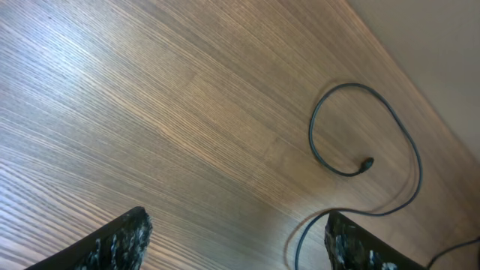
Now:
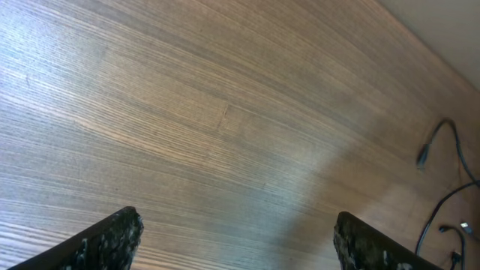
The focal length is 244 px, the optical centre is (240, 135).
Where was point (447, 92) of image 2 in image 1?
[450, 159]
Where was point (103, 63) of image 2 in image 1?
[190, 84]
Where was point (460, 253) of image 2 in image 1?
out of view
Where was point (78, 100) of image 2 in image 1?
[164, 110]
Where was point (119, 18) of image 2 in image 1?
[210, 52]
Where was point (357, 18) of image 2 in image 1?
[387, 84]
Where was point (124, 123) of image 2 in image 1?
[194, 135]
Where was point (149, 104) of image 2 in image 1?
[216, 124]
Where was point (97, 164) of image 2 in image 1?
[165, 166]
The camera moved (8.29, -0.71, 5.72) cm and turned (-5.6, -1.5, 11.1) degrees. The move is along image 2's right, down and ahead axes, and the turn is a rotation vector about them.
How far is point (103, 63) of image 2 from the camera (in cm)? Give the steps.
Match in image 1: (190, 84)
Lens distortion: small
Without the rotation = (190, 84) rotated by (5.6, 1.5, -11.1) degrees = (184, 69)
Shift in x = 184 - 103 = 81 px
Pixels from centre = 184 - 240 = -56 px
Depth = (focal length * move right - pixels from centre * move ahead) / shift = (244 * 8.29 - (-56) * 5.72) / 81 = (2022.76 - (-320.32)) / 81 = 2343.08 / 81 = 28.9 cm
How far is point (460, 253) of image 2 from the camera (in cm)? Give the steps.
Match in image 1: out of view, so can't triangulate
Estimated depth ~ 61.7 cm
